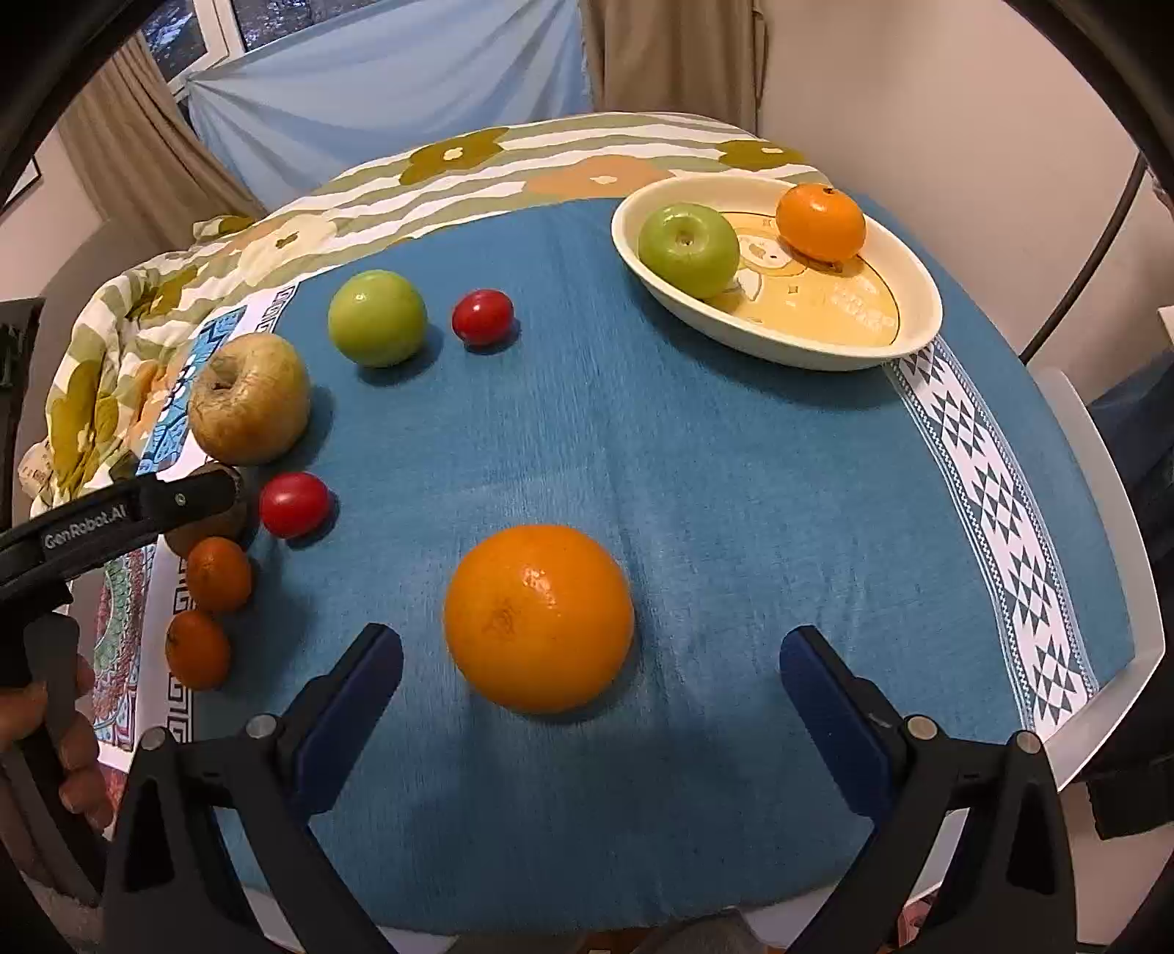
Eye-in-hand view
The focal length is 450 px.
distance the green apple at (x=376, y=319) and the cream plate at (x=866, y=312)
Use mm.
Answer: approximately 270 mm
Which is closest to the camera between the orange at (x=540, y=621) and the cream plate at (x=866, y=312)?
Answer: the orange
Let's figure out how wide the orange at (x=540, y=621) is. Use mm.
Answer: approximately 55 mm
